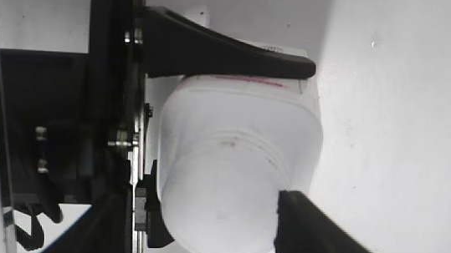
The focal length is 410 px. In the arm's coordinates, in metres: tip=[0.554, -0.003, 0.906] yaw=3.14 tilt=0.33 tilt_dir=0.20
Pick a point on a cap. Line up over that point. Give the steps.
Cap: at (224, 211)
Spot straight below the gripper: (203, 218)
Gap right in the picture ≈ 0.006 m
Gap up in the picture ≈ 0.003 m
Picture right, in the arm's axes = (cos(yaw), sin(yaw)) = (cos(3.14), sin(3.14)) = (-1.000, 0.002)
Picture up, in the arm's axes = (-sin(yaw), cos(yaw)) = (-0.002, -1.000)
Move = gap right × picture right + gap up × picture up = 0.006 × (-1.000, 0.002) + 0.003 × (-0.002, -1.000) = (-0.006, -0.003) m
Target = tip + move = (0.554, -0.003) + (-0.006, -0.003) = (0.548, -0.006) m
Length of the move = √((-0.006)² + (-0.003)²) = 0.007 m
Lined up before moving (within 0.02 m)? 0.007 < 0.02, so yes
